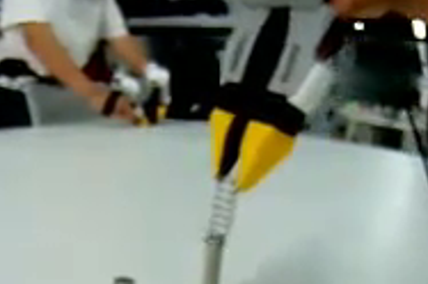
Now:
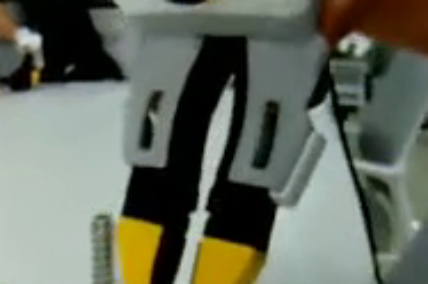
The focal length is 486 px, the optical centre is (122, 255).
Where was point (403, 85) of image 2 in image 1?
out of view
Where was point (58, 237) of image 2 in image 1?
[172, 255]
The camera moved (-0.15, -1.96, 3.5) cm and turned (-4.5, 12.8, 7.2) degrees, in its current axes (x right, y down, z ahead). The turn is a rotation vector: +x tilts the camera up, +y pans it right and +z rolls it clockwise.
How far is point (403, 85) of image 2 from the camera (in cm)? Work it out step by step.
In image 1: out of view, so can't triangulate
Depth by eye ≈ 106.9 cm
